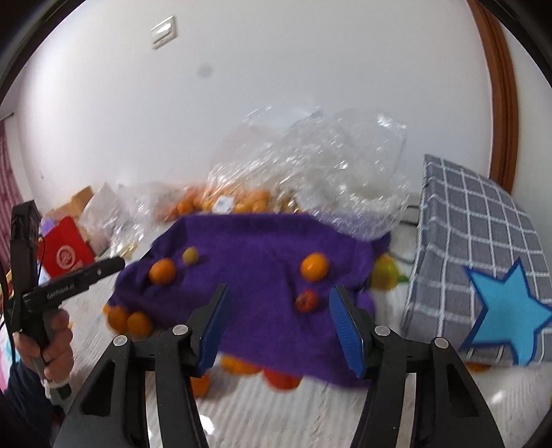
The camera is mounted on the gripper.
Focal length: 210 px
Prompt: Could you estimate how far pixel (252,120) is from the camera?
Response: 33.1 cm

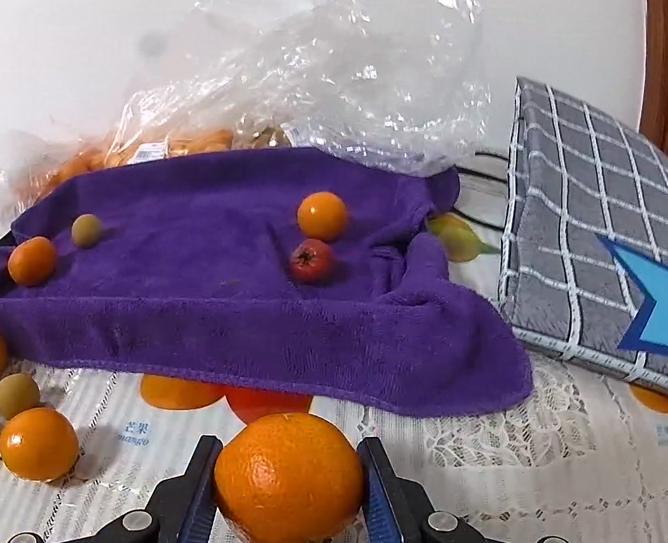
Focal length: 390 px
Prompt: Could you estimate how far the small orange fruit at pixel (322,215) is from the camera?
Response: 23.7 cm

